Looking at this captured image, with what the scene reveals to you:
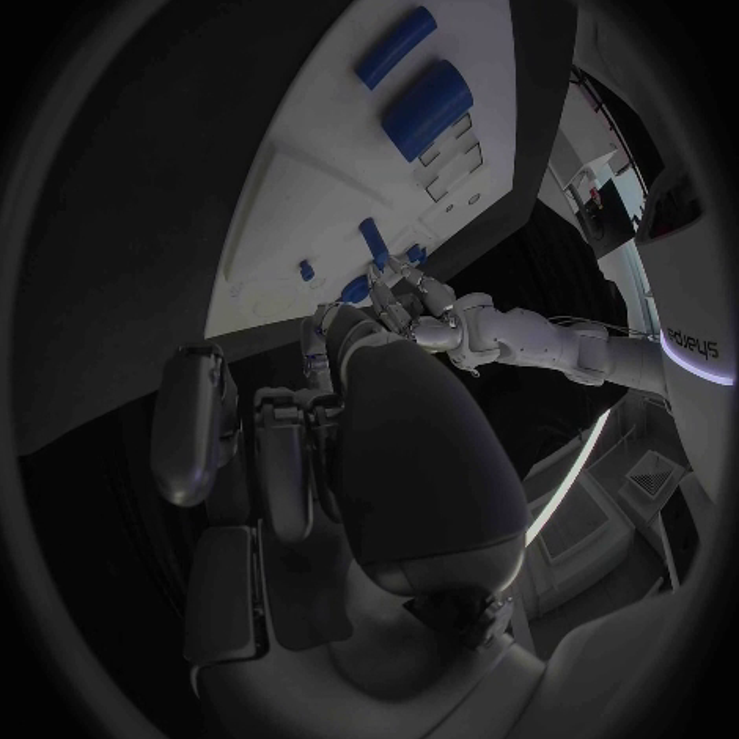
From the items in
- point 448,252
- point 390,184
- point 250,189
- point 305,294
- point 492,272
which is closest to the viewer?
point 250,189

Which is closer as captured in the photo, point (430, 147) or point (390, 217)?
point (430, 147)

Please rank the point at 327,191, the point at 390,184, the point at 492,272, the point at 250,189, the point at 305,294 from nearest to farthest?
the point at 250,189, the point at 327,191, the point at 390,184, the point at 305,294, the point at 492,272

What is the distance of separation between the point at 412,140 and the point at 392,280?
0.328 metres

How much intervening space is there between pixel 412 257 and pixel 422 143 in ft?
0.728

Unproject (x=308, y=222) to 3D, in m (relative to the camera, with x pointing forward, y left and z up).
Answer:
(0.153, 0.049, 0.096)

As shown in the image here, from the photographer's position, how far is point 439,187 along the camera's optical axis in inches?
7.20

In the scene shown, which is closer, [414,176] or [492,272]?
[414,176]

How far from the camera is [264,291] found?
0.727 ft

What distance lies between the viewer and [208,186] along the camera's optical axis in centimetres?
9.0

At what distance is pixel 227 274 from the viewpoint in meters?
0.146

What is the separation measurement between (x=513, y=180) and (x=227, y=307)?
1.509ft

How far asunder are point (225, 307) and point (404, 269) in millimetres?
261

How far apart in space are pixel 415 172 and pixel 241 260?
0.173 meters

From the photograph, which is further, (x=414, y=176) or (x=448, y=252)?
(x=448, y=252)

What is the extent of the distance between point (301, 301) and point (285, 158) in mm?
209

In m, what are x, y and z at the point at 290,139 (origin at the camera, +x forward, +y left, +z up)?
(0.092, 0.047, 0.110)

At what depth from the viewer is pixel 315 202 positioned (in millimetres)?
138

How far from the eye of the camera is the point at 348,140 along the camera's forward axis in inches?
4.45

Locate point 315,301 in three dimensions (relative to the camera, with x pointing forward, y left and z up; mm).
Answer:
(321, 85, 86)

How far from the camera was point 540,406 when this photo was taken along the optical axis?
990 mm

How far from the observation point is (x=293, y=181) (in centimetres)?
11.1

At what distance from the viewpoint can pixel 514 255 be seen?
1.000 m
